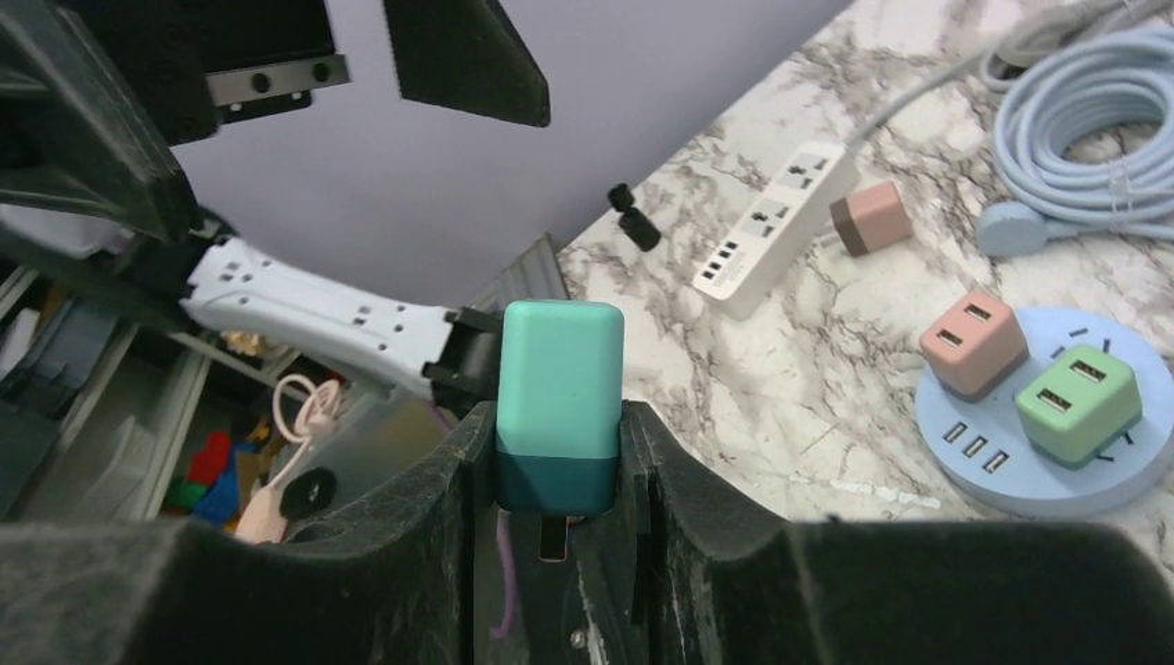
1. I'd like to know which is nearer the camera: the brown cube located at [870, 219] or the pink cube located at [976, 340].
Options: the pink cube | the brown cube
the pink cube
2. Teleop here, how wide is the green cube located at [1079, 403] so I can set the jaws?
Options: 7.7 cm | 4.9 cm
4.9 cm
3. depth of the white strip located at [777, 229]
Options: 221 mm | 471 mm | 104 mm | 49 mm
471 mm
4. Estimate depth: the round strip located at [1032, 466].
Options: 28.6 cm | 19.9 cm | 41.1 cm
28.6 cm
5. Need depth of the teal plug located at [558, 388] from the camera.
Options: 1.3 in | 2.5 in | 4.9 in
4.9 in
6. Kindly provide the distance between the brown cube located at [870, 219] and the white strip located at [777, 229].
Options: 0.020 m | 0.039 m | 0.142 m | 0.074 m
0.074 m
